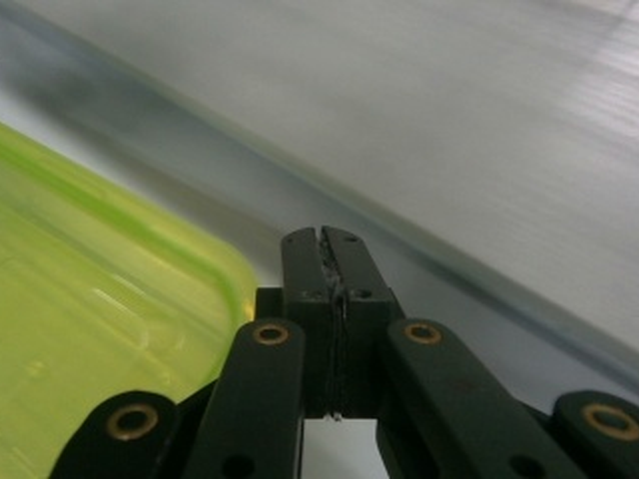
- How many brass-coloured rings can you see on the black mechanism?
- Four rings
- So how far away from us is point 218,302 in this picture? I need it in millimeters.
- Somewhere near 144 mm.
- Looking at this photo, what's the depth of the spot near 26,300? I need it in millimeters.
- Its depth is about 149 mm.
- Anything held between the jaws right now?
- No, nothing
- What's the camera-distance offset of point 414,50 beyond point 580,356? I need it in millimeters.
- Around 45 mm, I think.
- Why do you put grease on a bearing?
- Grease cuts friction and wear between the moving parts.
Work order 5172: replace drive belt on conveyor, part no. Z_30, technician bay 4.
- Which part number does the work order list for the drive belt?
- The work order lists part number Z_30.
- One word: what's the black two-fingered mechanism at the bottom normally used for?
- Grasping
